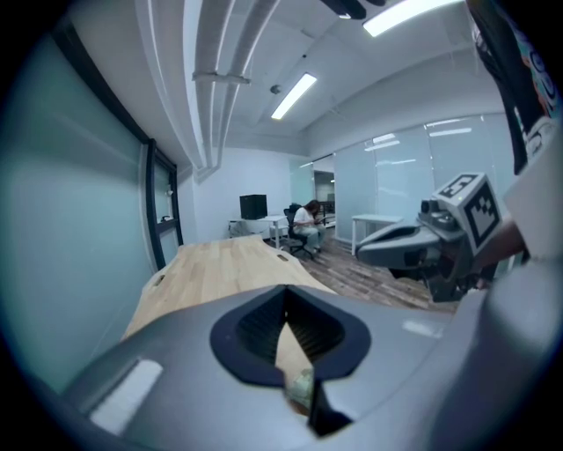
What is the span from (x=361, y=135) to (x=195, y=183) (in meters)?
3.955

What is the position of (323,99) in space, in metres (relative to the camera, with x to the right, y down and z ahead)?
(1.023, -3.030, 2.564)

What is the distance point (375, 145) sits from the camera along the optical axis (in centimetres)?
239.3

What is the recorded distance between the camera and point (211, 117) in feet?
3.734

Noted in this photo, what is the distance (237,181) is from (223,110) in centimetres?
229.1

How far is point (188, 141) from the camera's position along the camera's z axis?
142.9 centimetres

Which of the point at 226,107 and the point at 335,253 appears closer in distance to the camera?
the point at 226,107

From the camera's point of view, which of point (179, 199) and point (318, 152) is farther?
point (318, 152)

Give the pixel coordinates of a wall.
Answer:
[71, 221]

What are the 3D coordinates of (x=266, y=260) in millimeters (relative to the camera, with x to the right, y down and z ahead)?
(-97, 234, 758)

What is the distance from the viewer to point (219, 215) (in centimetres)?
307.9

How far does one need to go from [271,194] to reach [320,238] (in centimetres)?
192.9

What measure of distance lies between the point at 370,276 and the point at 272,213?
9.231 feet

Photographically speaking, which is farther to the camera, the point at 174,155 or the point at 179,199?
the point at 179,199

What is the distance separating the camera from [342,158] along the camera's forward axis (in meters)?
3.248

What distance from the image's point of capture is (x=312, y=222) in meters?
2.485

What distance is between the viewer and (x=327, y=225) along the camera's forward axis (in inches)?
182.60

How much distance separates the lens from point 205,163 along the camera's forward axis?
257.7 cm
